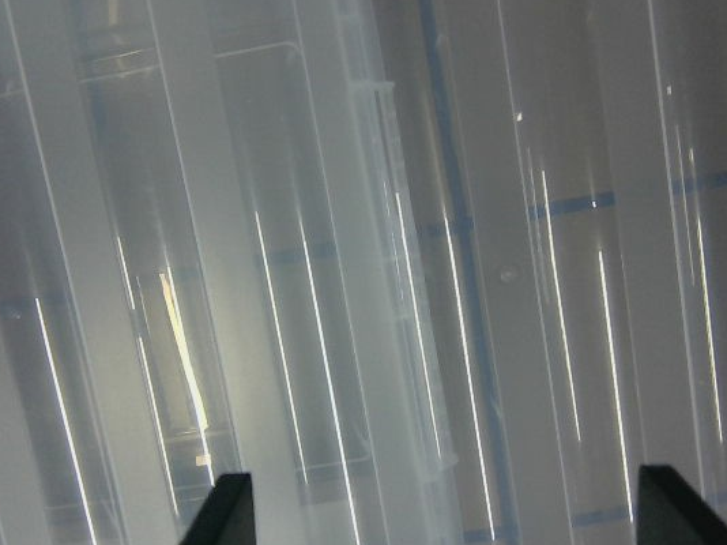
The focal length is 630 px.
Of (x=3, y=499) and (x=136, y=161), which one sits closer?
(x=136, y=161)

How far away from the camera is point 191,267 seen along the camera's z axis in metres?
0.47

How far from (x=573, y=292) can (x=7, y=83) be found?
1.401 feet

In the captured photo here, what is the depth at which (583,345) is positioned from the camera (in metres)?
0.46

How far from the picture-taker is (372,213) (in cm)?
44.6

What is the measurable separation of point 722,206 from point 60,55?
0.47m

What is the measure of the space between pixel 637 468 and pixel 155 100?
44.2 centimetres

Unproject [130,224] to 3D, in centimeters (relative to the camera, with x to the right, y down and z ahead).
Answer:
(-16.7, -3.5, 46.3)

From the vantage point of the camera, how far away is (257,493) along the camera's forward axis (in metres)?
0.48

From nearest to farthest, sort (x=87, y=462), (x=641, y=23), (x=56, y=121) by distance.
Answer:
(x=641, y=23)
(x=56, y=121)
(x=87, y=462)

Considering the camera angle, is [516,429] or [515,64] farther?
[516,429]

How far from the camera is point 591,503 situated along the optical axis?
476 millimetres

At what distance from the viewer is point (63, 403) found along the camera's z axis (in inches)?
19.27

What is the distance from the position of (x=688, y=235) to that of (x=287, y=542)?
1.220 feet

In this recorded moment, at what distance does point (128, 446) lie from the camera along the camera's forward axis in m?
0.49

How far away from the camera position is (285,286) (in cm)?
45.6

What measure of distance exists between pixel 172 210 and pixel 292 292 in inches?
4.08

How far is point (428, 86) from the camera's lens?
43.4 cm

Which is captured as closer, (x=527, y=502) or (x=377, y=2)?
(x=377, y=2)

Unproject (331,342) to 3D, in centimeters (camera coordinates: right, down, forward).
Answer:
(-2.3, 5.1, 46.1)

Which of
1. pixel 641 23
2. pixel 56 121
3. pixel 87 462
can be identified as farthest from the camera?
pixel 87 462

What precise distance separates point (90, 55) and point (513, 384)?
381 mm

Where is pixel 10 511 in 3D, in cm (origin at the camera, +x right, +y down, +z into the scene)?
(-27.3, 18.5, 50.7)
